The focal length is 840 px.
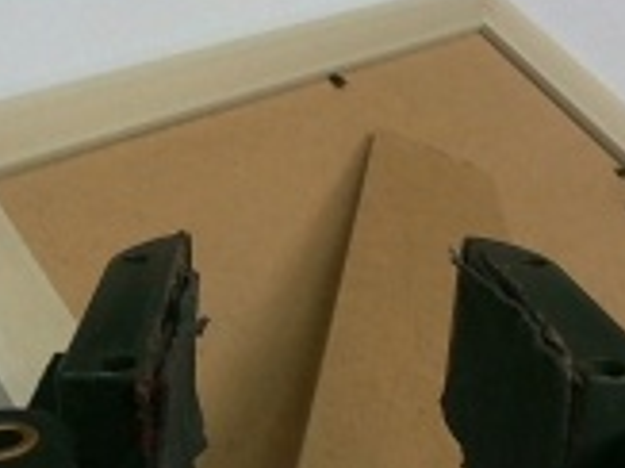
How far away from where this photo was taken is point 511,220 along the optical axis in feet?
0.882

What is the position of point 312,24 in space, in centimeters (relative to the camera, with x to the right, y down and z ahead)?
(-0.1, -7.2, 29.5)

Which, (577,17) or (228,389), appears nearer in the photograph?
(228,389)

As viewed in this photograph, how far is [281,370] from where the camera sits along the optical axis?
206 millimetres

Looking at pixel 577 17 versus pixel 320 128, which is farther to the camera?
pixel 577 17

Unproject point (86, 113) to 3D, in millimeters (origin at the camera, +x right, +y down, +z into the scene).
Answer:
(-65, -34, 236)

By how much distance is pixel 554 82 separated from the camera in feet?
1.044

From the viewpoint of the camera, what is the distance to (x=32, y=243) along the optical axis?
20.6 centimetres

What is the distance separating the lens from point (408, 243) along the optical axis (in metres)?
0.220

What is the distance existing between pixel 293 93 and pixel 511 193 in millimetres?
78

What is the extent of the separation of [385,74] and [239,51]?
0.054 m

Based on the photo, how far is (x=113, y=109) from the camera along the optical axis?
0.240 meters

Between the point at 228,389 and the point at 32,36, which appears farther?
the point at 32,36

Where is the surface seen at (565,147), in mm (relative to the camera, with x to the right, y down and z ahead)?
(88, -30, 301)

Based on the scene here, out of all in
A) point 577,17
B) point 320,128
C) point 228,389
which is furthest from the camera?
point 577,17

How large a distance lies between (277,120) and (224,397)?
10.1cm

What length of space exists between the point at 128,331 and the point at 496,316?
41 mm

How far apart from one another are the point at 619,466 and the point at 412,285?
0.423 ft

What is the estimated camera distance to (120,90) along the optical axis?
0.246 m

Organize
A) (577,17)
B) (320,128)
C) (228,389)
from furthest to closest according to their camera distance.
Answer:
(577,17) > (320,128) > (228,389)

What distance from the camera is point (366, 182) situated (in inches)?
9.38

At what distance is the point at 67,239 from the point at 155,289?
5.06 inches

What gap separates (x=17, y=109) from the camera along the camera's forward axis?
228 mm
